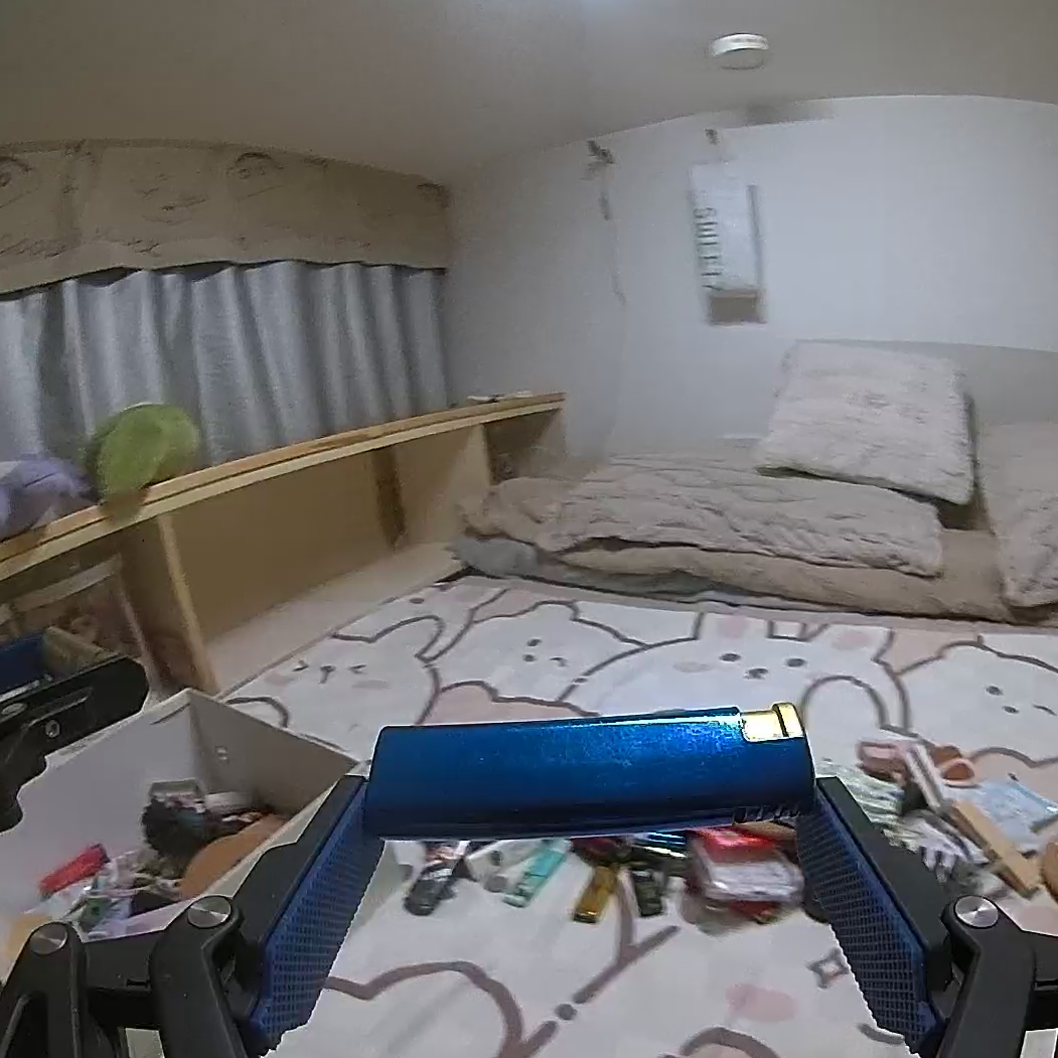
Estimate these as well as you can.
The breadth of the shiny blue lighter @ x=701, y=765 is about 0.8 inches.
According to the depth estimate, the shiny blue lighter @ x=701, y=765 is 4.1 inches from the camera.
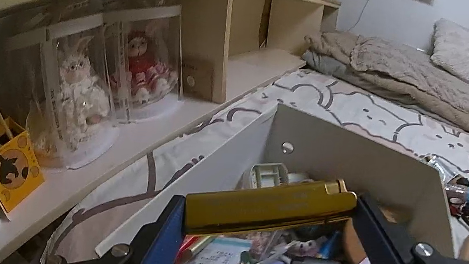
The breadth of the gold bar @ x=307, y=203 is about 0.7 inches.
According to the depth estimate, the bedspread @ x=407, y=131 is 26.8 inches from the camera.
